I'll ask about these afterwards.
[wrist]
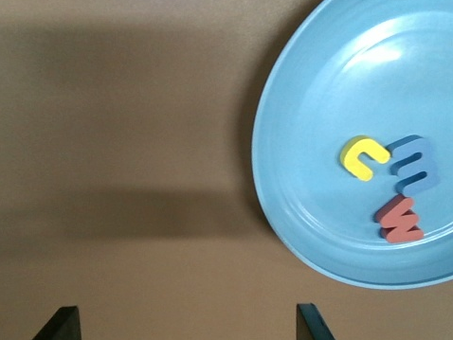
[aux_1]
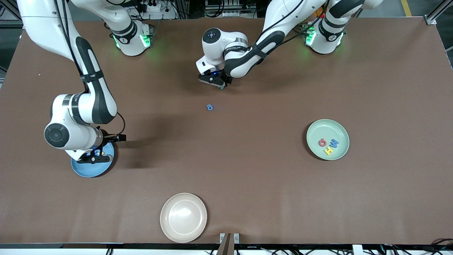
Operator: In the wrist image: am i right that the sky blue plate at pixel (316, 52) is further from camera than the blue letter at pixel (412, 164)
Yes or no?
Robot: No.
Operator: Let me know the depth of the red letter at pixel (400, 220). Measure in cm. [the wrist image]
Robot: About 23.8 cm.
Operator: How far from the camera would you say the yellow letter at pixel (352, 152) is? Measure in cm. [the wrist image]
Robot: About 21.8 cm.
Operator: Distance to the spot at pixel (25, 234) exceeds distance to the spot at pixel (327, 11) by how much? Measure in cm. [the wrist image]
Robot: About 5.5 cm.
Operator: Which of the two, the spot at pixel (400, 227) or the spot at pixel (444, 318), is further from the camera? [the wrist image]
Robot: The spot at pixel (444, 318).
